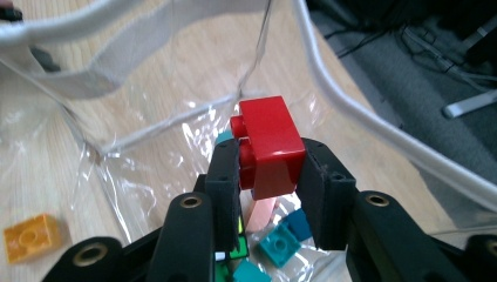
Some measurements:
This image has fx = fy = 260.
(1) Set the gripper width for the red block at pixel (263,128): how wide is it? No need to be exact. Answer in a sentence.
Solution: To fit around the red block at pixel (263,128), the fingers should spread 2 cm.
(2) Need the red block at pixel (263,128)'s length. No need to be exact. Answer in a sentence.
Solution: In the real world, the longest dimension of the red block at pixel (263,128) is about 4 cm.
